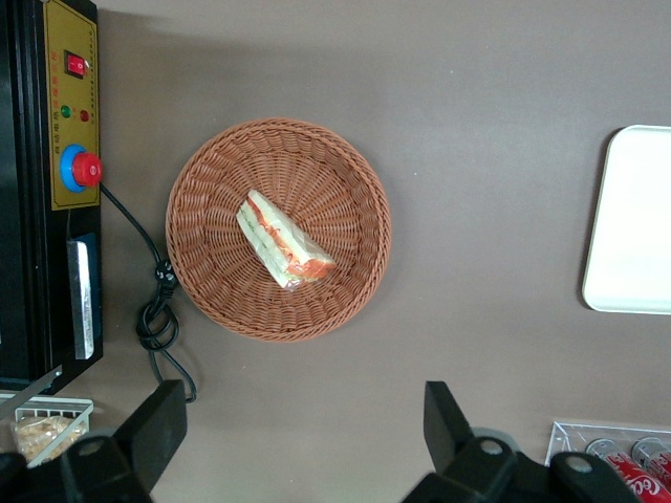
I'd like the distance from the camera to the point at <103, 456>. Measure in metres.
0.100
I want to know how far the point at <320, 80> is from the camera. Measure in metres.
0.542
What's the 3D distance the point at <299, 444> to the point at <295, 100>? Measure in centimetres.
52.1
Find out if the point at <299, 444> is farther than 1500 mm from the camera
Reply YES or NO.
NO.
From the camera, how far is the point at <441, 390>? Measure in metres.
0.136
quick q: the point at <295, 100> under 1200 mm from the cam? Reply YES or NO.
YES.
